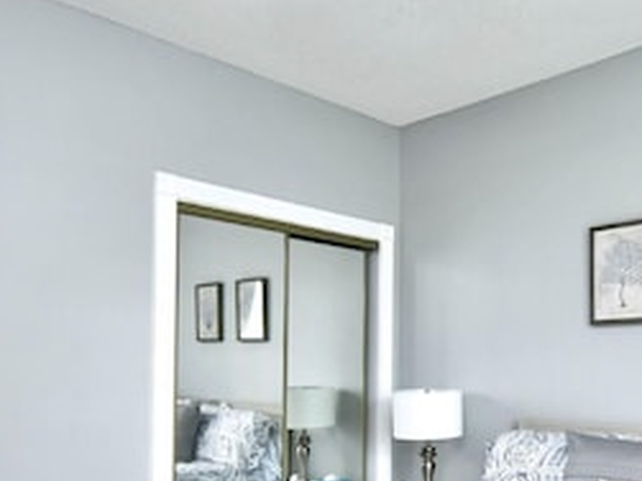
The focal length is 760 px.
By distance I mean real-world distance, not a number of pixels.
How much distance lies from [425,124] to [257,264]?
1295 millimetres

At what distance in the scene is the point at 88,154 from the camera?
3.22m

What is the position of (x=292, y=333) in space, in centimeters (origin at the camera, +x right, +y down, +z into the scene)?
(-13, 48, 383)

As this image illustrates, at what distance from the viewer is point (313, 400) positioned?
12.7ft

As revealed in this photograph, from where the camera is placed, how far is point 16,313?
2.96 meters

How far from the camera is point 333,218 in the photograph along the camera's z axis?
4.01 metres

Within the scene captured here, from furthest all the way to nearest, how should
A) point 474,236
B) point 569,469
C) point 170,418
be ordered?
1. point 474,236
2. point 170,418
3. point 569,469

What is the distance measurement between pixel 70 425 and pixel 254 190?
1348 millimetres

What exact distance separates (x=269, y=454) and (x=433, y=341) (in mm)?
1060

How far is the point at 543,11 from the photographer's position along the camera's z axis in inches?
120

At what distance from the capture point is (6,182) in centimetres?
301

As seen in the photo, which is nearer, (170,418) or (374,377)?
(170,418)

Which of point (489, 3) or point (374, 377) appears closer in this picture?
point (489, 3)

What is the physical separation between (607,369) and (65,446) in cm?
227

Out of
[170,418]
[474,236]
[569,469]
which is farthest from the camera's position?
[474,236]

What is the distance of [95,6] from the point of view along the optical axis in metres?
3.28

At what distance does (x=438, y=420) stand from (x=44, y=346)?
1.73 metres

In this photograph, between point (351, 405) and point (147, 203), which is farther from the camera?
point (351, 405)

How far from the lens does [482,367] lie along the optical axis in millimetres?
3765

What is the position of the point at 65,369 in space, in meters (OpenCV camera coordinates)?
(-0.97, 0.51, 3.04)

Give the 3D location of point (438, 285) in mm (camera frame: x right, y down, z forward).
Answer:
(643, 250, 4064)

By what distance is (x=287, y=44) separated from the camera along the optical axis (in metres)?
3.48

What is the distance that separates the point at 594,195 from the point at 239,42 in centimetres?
169
